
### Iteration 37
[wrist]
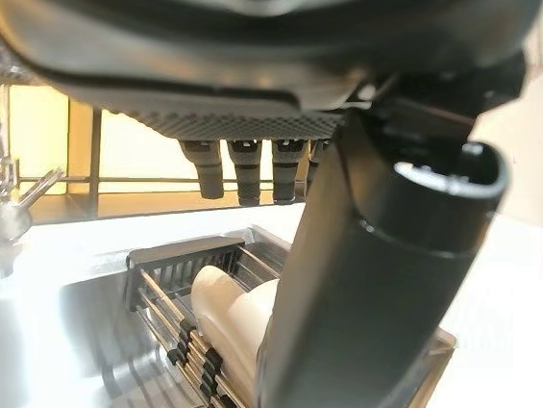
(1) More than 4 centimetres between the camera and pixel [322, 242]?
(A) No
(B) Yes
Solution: (B) Yes
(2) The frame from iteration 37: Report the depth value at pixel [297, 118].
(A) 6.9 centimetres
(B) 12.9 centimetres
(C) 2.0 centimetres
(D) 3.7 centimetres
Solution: (A) 6.9 centimetres
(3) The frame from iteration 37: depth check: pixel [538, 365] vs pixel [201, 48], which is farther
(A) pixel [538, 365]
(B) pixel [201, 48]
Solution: (A) pixel [538, 365]

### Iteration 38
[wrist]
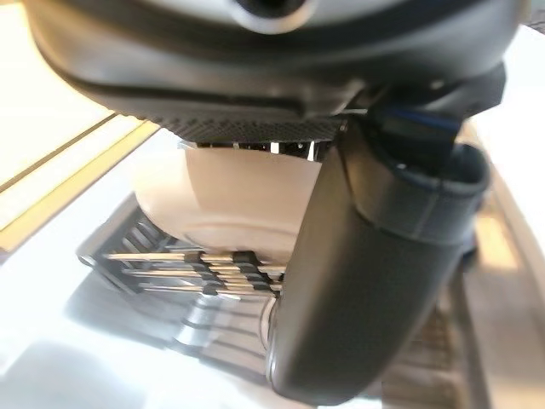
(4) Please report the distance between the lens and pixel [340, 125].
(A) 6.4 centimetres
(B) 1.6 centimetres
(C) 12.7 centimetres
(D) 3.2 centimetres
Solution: (A) 6.4 centimetres
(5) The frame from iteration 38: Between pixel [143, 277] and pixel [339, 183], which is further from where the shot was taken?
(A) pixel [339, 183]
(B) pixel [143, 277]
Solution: (B) pixel [143, 277]

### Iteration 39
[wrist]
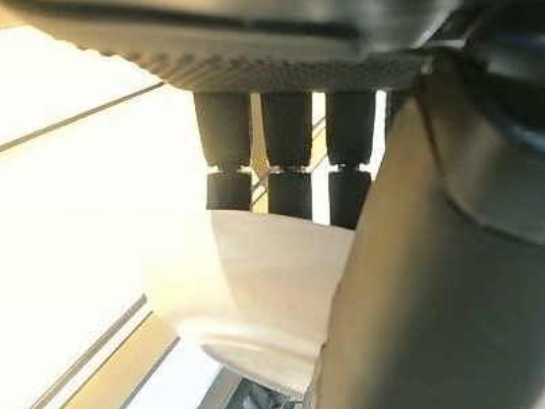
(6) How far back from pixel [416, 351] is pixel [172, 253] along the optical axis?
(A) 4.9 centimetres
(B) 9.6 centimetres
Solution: (A) 4.9 centimetres
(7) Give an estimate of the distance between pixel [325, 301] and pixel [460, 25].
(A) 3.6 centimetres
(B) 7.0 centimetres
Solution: (B) 7.0 centimetres
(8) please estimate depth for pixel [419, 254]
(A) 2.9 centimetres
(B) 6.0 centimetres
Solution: (B) 6.0 centimetres
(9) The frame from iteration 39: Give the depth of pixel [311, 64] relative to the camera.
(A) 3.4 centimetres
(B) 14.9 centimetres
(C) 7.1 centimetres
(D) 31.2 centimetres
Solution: (C) 7.1 centimetres

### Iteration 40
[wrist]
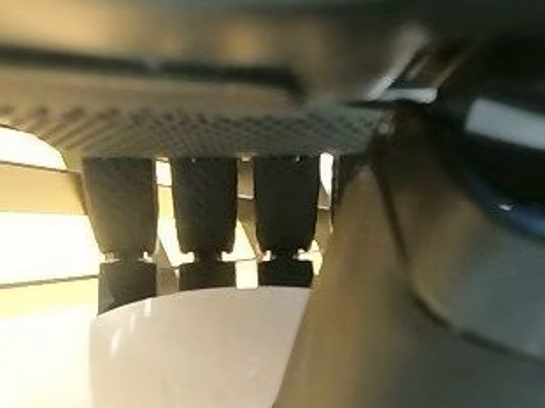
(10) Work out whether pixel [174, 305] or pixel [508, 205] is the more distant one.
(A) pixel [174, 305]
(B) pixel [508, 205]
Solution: (A) pixel [174, 305]
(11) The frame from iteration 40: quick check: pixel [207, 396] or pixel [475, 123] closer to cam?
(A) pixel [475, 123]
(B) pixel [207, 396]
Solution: (A) pixel [475, 123]

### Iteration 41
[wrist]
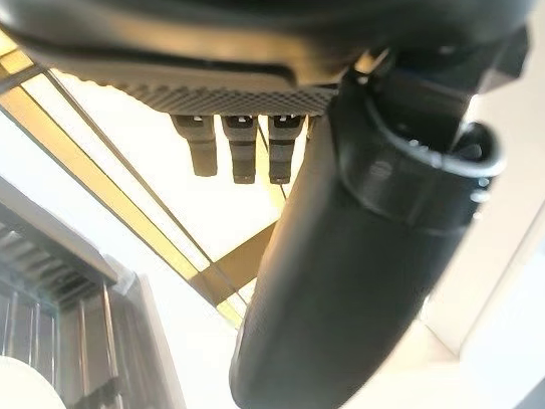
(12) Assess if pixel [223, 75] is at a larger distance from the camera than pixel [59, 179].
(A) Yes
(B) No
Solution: (B) No
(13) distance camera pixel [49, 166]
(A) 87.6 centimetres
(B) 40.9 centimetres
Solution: (B) 40.9 centimetres
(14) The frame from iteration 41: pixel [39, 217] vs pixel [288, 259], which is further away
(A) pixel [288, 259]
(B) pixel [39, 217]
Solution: (B) pixel [39, 217]
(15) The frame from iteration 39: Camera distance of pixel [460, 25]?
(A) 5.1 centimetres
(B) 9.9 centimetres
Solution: (A) 5.1 centimetres
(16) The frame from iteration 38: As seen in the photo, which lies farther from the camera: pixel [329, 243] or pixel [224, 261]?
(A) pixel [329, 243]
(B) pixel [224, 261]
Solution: (B) pixel [224, 261]
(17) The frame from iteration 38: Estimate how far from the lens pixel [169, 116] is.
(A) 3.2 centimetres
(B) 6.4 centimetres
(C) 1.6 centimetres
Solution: (B) 6.4 centimetres
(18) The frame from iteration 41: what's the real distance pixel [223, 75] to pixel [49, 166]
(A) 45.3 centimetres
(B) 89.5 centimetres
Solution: (A) 45.3 centimetres
